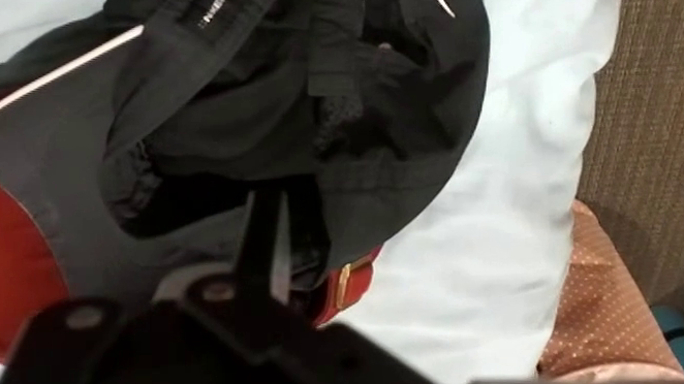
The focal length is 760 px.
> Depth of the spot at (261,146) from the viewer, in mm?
~338 mm
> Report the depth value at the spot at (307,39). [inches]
~12.6 in
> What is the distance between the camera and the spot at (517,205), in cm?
~44.8 cm
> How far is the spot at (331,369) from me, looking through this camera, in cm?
~9.2 cm
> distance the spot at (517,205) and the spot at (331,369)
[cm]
~37.2 cm
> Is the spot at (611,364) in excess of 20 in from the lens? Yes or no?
yes
